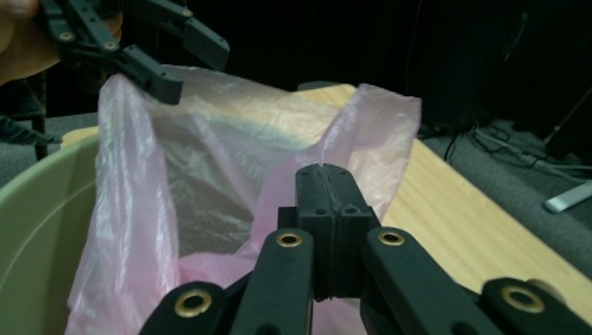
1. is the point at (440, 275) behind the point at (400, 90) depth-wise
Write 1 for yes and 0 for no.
0
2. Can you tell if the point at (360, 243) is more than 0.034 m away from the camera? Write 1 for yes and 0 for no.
1
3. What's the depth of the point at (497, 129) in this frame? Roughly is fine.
1.9 m.
